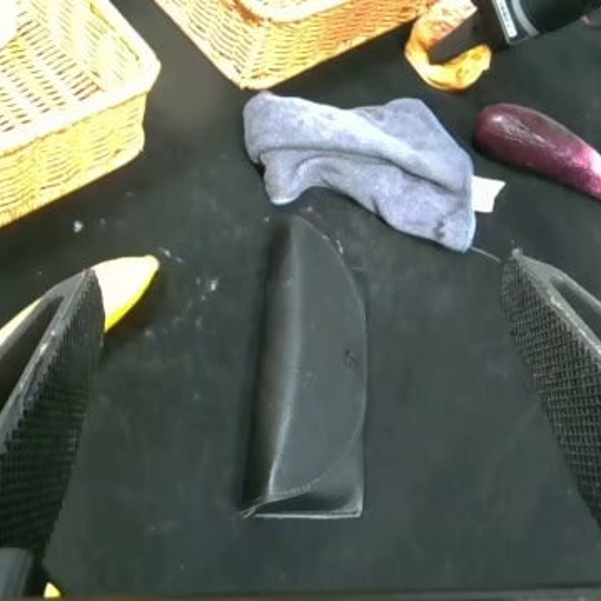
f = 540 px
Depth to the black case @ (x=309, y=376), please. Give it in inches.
Its depth is about 11.6 inches.
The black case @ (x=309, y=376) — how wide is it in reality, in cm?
6.1 centimeters wide.
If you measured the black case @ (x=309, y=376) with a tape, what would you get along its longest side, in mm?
That's around 166 millimeters.
